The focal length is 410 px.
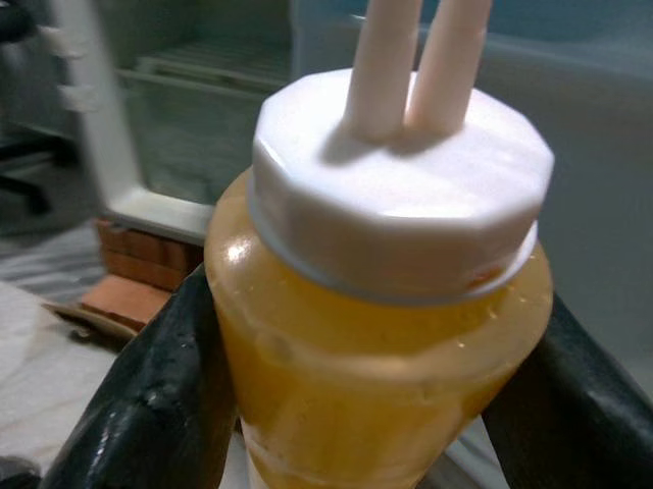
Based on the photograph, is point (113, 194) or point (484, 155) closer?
point (484, 155)

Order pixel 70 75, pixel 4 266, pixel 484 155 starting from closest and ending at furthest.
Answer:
1. pixel 484 155
2. pixel 70 75
3. pixel 4 266

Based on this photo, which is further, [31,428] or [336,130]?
[31,428]

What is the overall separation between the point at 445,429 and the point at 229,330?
3.6 centimetres

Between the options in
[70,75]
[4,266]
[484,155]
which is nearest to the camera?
[484,155]

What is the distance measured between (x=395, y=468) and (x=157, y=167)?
78.2cm

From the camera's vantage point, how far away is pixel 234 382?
69 millimetres

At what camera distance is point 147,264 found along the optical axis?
0.805 m

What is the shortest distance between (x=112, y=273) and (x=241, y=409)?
87.9 centimetres

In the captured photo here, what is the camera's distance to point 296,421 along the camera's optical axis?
63 millimetres

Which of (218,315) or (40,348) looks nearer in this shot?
(218,315)

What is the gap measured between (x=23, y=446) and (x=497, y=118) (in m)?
0.807

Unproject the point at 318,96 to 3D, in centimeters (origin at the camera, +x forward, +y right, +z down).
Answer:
(6.5, -0.1, -2.3)

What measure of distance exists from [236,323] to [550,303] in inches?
1.88

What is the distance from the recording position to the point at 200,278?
0.069m

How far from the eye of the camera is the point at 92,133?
661 mm

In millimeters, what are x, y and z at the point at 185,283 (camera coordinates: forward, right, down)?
(70, -24, 8)

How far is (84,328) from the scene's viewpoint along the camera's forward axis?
775 mm

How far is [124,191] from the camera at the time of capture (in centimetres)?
76.1

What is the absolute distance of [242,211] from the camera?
6.5 cm

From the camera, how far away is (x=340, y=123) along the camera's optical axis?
0.201 ft

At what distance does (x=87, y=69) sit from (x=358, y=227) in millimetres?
715

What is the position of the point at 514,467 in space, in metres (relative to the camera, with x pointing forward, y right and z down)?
(0.069, 0.033, 0.039)
